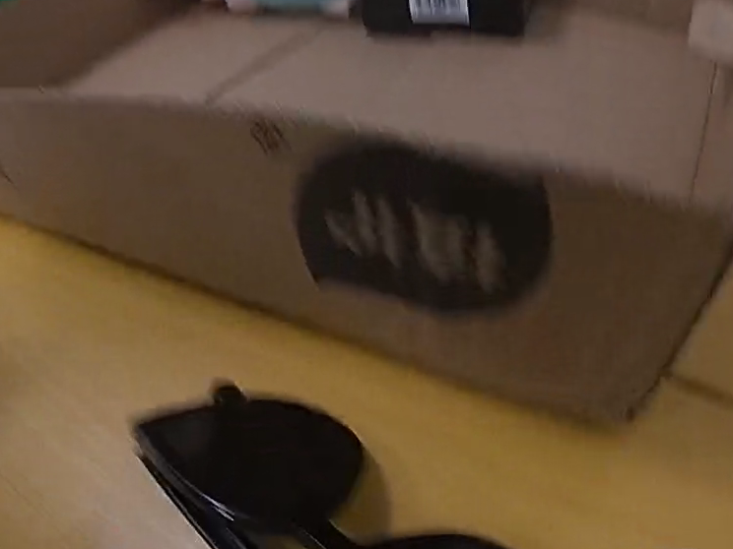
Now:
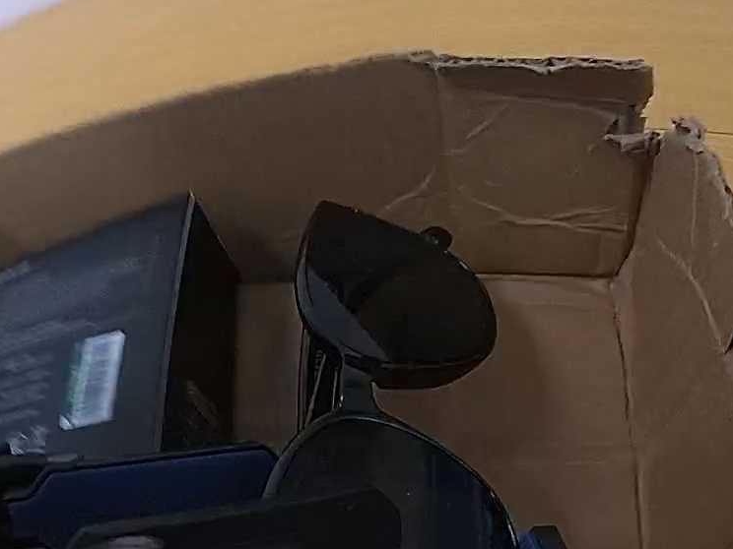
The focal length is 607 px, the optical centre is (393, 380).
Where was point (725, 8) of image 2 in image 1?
out of view
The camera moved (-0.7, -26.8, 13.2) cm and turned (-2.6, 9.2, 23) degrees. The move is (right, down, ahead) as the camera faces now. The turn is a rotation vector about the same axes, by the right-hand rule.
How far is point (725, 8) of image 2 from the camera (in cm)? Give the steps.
Match in image 1: out of view, so can't triangulate
Estimated depth ≈ 30.8 cm
